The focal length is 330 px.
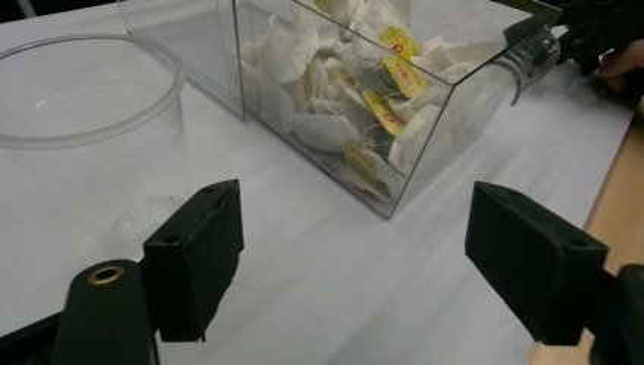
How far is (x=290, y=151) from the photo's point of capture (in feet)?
0.788

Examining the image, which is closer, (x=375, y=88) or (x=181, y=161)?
(x=181, y=161)

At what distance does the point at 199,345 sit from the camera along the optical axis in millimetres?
149

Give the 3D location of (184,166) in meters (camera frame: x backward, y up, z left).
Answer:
(-0.148, 0.007, 0.062)

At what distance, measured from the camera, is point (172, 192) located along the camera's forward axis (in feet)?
0.478

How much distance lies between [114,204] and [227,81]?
0.474 ft

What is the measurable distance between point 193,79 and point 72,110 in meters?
0.148

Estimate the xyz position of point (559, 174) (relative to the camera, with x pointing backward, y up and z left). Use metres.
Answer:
(-0.251, 0.007, -0.182)

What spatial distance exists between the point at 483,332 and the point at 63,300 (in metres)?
0.206

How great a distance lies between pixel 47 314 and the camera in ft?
0.498

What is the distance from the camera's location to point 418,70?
13.4 centimetres

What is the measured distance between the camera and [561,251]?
6.5 centimetres

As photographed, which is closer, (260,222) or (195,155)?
(260,222)

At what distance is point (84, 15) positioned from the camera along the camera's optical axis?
1.148ft

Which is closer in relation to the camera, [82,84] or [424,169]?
[82,84]

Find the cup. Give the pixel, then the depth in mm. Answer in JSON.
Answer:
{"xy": [84, 92], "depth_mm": 146}

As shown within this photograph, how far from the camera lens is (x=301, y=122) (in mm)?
216

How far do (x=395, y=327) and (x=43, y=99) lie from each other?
18.8cm
